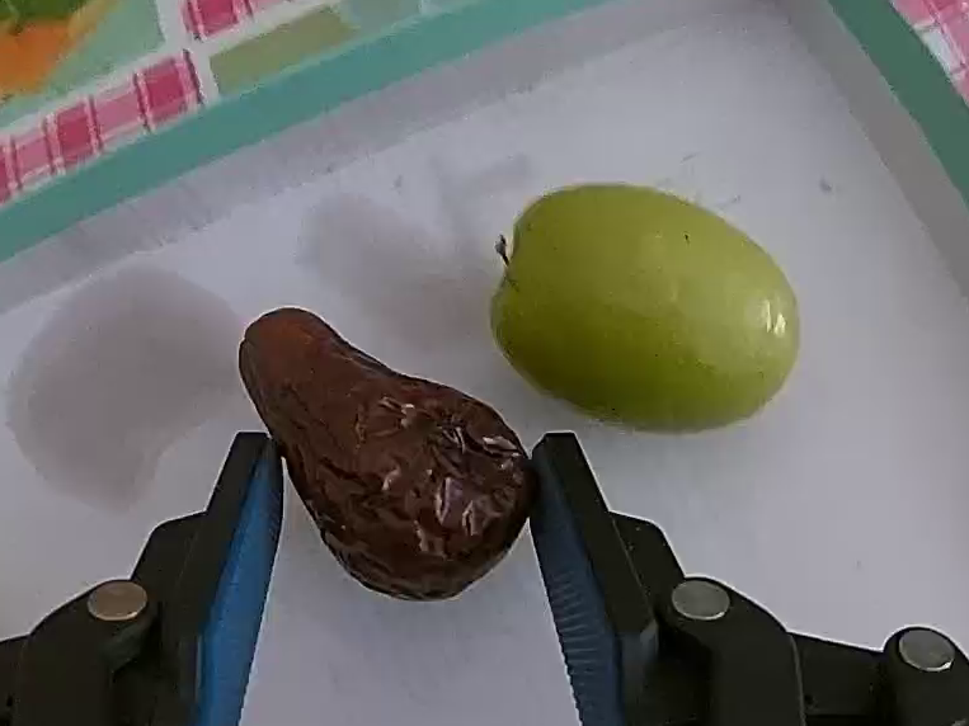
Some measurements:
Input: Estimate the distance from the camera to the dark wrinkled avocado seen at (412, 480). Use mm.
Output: The distance from the camera to the dark wrinkled avocado seen at (412, 480) is 104 mm.
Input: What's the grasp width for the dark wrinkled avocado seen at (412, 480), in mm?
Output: The physical width of the dark wrinkled avocado seen at (412, 480) comes out to 28 mm.
